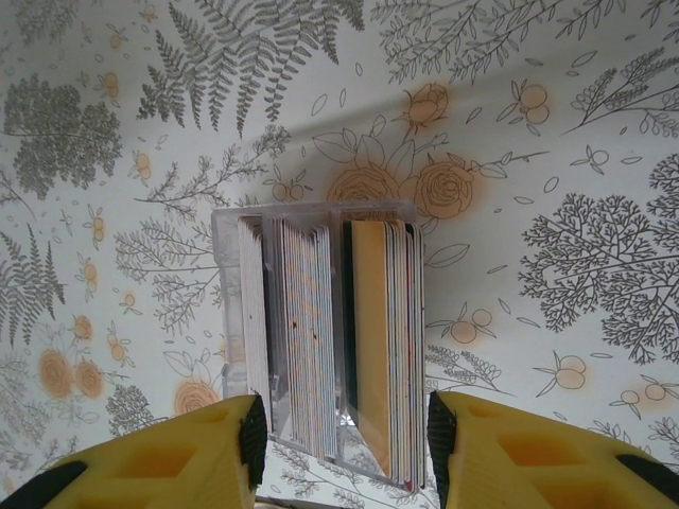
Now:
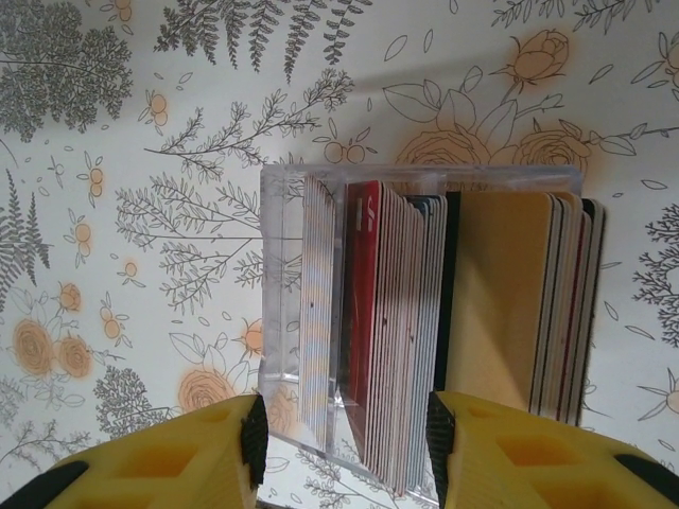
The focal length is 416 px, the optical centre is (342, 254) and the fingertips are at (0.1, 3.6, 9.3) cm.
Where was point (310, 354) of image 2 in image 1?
[253, 357]
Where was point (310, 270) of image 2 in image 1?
[247, 291]
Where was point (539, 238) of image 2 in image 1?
[381, 254]
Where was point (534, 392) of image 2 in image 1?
[391, 368]
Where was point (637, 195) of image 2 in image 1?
[512, 210]
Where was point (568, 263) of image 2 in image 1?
[400, 272]
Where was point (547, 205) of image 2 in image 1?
[383, 229]
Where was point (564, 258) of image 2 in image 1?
[398, 269]
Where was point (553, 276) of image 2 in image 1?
[392, 282]
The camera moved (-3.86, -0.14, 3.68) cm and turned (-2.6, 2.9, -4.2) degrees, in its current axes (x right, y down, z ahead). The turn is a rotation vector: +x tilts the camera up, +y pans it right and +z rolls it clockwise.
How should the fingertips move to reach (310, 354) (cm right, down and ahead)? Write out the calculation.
Match in image 1: (253, 357)
Lens distortion: small
With the camera's turn undone = (253, 357) rotated by (2.6, -2.9, 4.2) degrees = (225, 331)
Disparity in x = 225 - 310 = -85 px
Pixels from centre = 225 - 342 = -117 px
Depth = (focal length * move right - pixels from centre * move ahead) / disparity = (416 * (-3.86) - (-117) * 3.68) / (-85) = (-1605.76 - (-430.56)) / (-85) = -1175.2 / (-85) = 13.8 cm
Right of the camera = (x - centre x) * depth / focal length = (310 - 342) * 13.8 / 416 = -1.1 cm
Down from the camera = (y - centre y) * depth / focal length = (354 - 254) * 13.8 / 416 = 3.3 cm
From the fingertips = (right, down, depth) - fingertips = (-1.1, 3.3, 13.8) - (0.1, 3.6, 9.3) = (-1.2, -0.3, 4.5) cm
Would closing now pinch that exact spot? no
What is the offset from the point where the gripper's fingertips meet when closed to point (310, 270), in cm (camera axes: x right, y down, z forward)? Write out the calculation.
Match in image 1: (247, 291)
Lens distortion: small
With the camera's turn undone = (247, 291) rotated by (2.6, -2.9, 4.2) degrees = (223, 265)
Disparity in x = 223 - 310 = -87 px
Pixels from centre = 223 - 342 = -119 px
Depth = (focal length * move right - pixels from centre * move ahead) / disparity = (416 * (-3.86) - (-119) * 3.68) / (-87) = (-1605.76 - (-437.92)) / (-87) = -1167.84 / (-87) = 13.4 cm
Right of the camera = (x - centre x) * depth / focal length = (310 - 342) * 13.4 / 416 = -1.0 cm
Down from the camera = (y - centre y) * depth / focal length = (270 - 254) * 13.4 / 416 = 0.5 cm
From the fingertips = (right, down, depth) - fingertips = (-1.0, 0.5, 13.4) - (0.1, 3.6, 9.3) = (-1.1, -3.1, 4.1) cm
Would closing now pinch that exact spot? no
